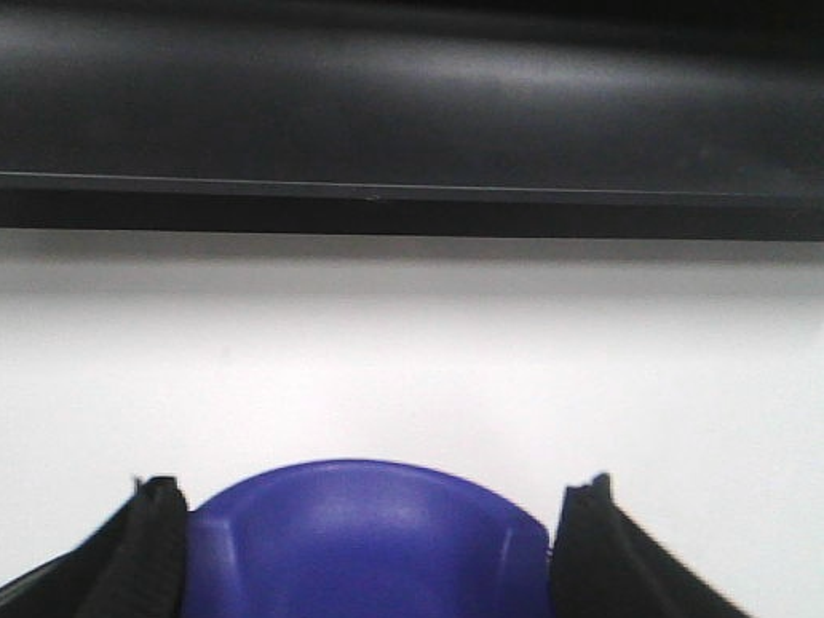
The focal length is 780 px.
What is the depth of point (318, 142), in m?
0.337
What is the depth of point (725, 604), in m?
0.085
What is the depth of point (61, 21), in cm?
32.1
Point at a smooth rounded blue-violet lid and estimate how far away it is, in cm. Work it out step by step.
Position in the image: (364, 593)
Endpoints: (186, 594), (548, 594)
Size in the image = 548 - 186 = 362 px
True size: about 5.1 cm
Distance from the camera = focal length * true size / size in the image = 780 * 5.1 / 362 = 11.0 cm
